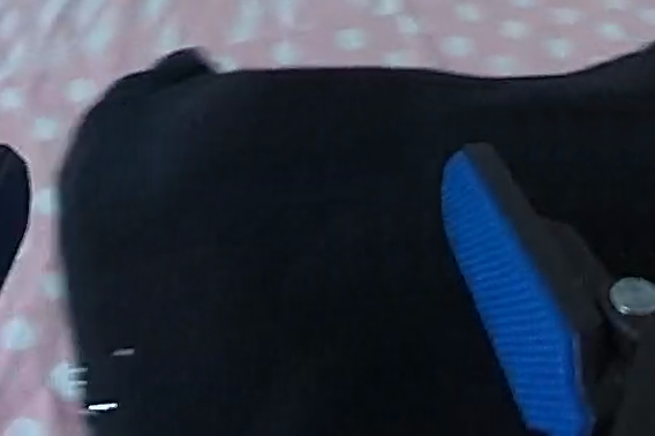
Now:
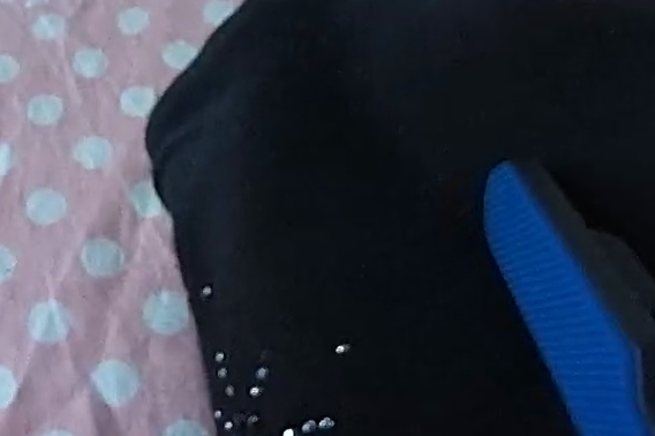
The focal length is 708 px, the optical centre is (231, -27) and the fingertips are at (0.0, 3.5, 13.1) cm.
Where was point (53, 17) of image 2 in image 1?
[15, 90]
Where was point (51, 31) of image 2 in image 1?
[14, 102]
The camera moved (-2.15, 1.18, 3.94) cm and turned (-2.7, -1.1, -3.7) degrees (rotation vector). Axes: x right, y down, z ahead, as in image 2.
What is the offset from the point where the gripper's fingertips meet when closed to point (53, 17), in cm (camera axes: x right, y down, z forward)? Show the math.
Match in image 1: (15, 90)
Lens distortion: too large to triangulate
Depth ~ 20.0 cm
Right of the camera = (x - centre x) * depth / focal length = (53 - 231) * 20.0 / 708 = -5.0 cm
Down from the camera = (y - centre y) * depth / focal length = (17 - (-27)) * 20.0 / 708 = 1.2 cm
Offset = (right, down, depth) - fingertips = (-5.0, 1.2, 20.0) - (0.0, 3.5, 13.1) = (-5.0, -2.3, 6.9) cm
Is that point where the fingertips would close? no
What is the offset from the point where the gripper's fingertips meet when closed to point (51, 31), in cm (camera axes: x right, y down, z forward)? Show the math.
Match in image 1: (14, 102)
Lens distortion: too large to triangulate
Depth ~ 19.7 cm
Right of the camera = (x - centre x) * depth / focal length = (51 - 231) * 19.7 / 708 = -5.0 cm
Down from the camera = (y - centre y) * depth / focal length = (31 - (-27)) * 19.7 / 708 = 1.6 cm
Offset = (right, down, depth) - fingertips = (-5.0, 1.6, 19.7) - (0.0, 3.5, 13.1) = (-5.0, -1.9, 6.6) cm
Is that point where the fingertips would close? no
